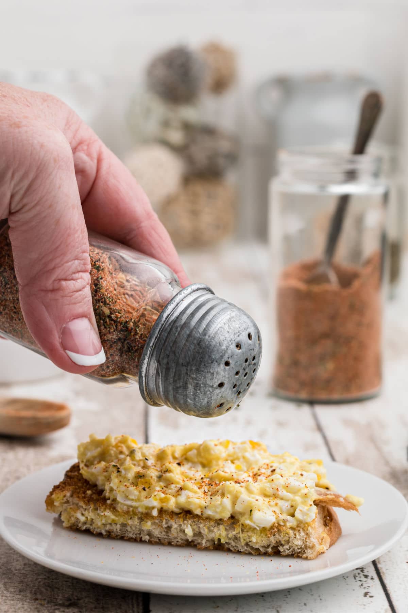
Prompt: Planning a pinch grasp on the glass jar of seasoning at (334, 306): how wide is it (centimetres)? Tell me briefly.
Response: The width of the glass jar of seasoning at (334, 306) is 5.5cm.

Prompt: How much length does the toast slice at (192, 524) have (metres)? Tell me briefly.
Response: In real life, the toast slice at (192, 524) is about 0.096m long.

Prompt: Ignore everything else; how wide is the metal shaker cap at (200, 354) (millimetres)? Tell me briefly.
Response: The physical width of the metal shaker cap at (200, 354) comes out to 37mm.

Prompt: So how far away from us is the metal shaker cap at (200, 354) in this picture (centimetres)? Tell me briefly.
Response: The z-distance from the camera to the metal shaker cap at (200, 354) is 36.9cm.

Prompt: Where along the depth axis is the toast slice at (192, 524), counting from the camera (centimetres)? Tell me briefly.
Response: The range from the camera to the toast slice at (192, 524) is 39.1cm.

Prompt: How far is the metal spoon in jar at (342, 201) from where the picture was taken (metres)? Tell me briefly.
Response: Measured from the camera, the metal spoon in jar at (342, 201) is 0.582m away.

